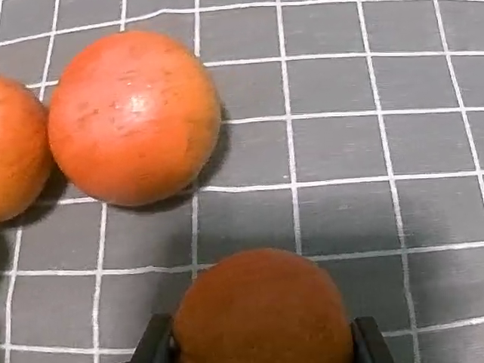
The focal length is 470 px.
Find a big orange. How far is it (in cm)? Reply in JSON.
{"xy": [132, 124], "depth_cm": 14.6}
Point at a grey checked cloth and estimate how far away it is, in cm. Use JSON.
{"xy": [451, 124], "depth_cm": 19.4}
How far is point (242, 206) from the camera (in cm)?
18.6
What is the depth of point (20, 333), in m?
0.167
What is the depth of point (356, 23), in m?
0.211
